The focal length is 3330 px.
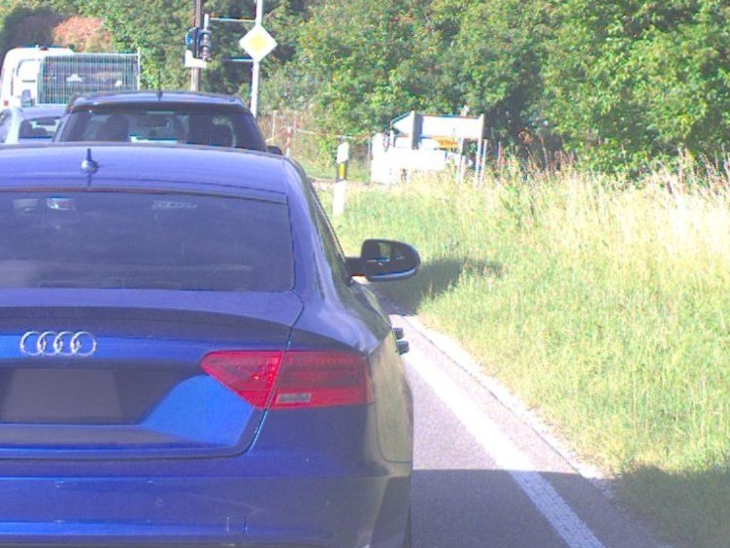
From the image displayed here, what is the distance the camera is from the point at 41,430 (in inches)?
323

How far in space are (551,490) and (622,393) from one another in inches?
101

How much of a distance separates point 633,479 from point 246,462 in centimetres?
587

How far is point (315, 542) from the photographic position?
26.6 ft

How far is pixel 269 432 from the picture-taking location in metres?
7.98

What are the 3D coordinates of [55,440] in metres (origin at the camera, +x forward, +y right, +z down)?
(8.14, -0.76, 0.40)

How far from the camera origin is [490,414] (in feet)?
54.1

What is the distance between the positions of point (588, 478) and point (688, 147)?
23356 mm

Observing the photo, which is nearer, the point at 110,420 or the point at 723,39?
the point at 110,420

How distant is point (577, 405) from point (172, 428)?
842 centimetres

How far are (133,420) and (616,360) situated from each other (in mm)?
9408

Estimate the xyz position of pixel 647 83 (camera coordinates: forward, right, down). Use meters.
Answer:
(36.73, 3.12, -2.09)

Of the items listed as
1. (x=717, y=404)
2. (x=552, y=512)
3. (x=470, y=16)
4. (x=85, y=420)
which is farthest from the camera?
(x=470, y=16)

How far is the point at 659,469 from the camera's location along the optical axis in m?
13.5

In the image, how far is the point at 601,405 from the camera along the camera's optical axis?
52.0 ft

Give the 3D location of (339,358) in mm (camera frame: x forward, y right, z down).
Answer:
(8187, -64, 204)

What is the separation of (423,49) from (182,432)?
5964cm

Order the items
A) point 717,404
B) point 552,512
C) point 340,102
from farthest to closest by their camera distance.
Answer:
point 340,102, point 717,404, point 552,512

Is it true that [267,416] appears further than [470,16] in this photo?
No

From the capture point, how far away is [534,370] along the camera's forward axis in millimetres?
18795

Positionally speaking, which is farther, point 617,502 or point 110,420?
point 617,502

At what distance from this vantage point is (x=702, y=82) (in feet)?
117

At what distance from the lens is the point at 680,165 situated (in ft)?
116
